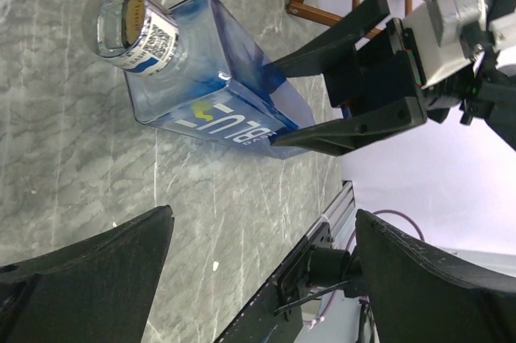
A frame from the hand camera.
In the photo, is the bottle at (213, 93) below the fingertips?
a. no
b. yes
a
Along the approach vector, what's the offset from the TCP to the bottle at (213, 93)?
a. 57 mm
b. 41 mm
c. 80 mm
a
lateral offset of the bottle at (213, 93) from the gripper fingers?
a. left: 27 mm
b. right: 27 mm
a
